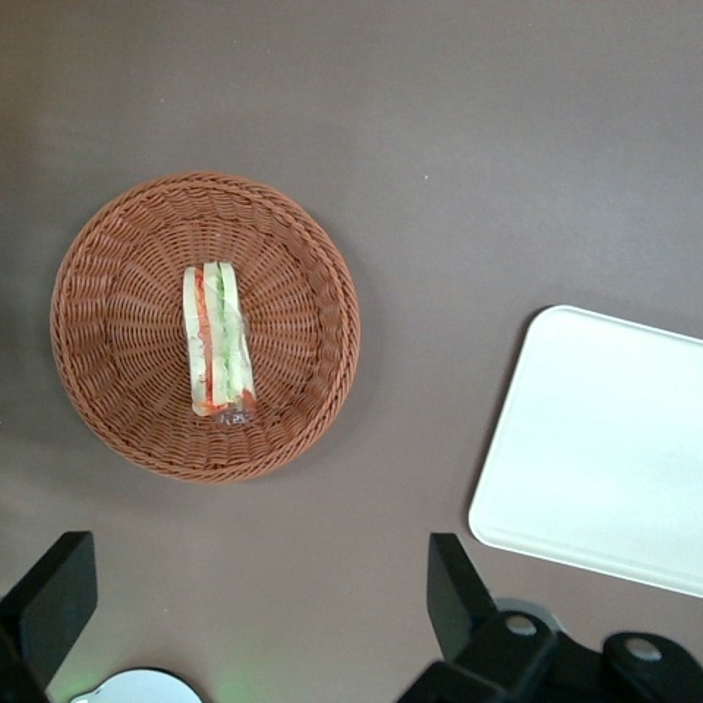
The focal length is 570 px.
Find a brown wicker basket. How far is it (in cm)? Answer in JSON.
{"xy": [117, 330], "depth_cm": 57.9}
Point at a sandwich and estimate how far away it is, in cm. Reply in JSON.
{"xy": [218, 352], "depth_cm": 49.0}
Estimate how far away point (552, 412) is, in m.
0.58
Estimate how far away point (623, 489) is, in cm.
59.6
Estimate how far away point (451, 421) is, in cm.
59.3
